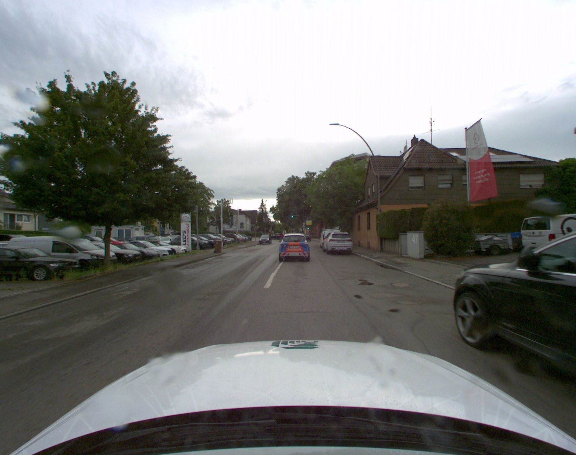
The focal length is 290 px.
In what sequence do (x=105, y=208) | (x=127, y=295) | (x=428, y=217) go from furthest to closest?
(x=428, y=217) > (x=105, y=208) > (x=127, y=295)

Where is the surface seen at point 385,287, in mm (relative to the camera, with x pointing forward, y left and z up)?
(8065, -2788, -1671)

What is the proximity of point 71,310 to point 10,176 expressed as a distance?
6.87m

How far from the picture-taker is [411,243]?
16.3m

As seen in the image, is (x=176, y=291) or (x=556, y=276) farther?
(x=176, y=291)

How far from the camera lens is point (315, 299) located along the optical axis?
6.54m

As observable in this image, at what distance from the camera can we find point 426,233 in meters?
15.8

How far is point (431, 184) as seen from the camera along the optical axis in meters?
22.3

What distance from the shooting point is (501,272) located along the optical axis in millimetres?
3416

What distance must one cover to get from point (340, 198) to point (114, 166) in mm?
24059

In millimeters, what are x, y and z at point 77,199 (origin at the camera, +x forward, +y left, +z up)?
(10673, 7725, 1021)

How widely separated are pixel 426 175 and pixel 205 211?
59.4m

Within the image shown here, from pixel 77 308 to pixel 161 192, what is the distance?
9400mm

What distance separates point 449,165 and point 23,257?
85.8ft

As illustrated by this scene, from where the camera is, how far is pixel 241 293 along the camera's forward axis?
7.50 meters

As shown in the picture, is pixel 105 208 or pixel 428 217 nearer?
pixel 105 208

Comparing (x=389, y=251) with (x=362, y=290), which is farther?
(x=389, y=251)

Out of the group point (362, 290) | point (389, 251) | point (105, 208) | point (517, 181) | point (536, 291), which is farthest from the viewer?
point (517, 181)

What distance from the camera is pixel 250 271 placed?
39.3 ft

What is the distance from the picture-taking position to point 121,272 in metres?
12.2

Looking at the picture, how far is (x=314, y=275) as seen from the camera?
1024cm

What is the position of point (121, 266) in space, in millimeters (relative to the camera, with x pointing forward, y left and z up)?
(13345, 7662, -1775)

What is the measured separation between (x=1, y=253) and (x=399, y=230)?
19.8m
